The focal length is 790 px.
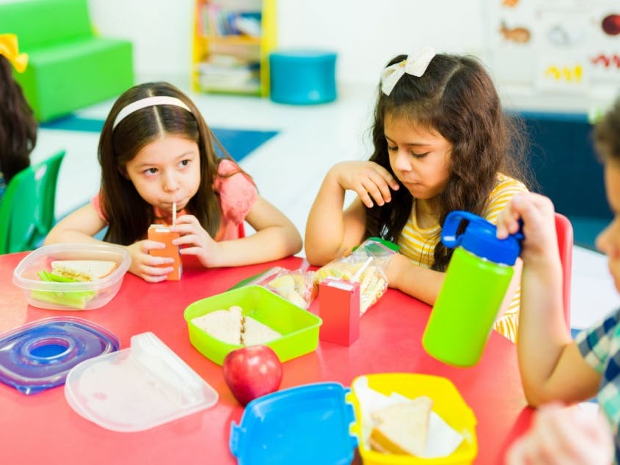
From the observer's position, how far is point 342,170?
1588mm

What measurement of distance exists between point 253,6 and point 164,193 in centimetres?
484

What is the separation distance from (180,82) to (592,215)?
390cm

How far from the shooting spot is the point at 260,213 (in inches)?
68.3

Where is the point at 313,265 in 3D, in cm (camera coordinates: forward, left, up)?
(158, -1, -7)

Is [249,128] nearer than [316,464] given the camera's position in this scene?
No

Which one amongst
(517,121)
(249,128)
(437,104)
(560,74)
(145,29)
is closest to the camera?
(437,104)

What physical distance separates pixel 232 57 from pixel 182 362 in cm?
536

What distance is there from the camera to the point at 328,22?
6085mm

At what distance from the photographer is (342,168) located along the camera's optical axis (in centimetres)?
159

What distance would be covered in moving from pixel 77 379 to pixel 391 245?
0.67 metres

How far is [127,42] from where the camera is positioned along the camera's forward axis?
603 centimetres

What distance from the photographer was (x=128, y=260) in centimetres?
143

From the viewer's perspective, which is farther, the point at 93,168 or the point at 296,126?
the point at 296,126

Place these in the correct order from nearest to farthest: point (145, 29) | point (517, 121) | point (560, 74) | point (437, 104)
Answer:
point (437, 104)
point (517, 121)
point (560, 74)
point (145, 29)

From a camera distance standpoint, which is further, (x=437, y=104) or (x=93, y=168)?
(x=93, y=168)

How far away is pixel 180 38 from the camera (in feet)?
21.1

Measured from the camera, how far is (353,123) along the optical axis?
527cm

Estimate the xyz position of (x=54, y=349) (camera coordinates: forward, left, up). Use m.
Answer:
(1.19, 0.39, -0.18)

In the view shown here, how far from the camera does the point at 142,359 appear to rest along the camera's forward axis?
1.13 m

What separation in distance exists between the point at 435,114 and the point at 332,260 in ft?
1.12

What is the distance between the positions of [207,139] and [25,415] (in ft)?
2.72

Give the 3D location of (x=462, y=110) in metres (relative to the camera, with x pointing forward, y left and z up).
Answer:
(1.50, -0.29, 0.23)
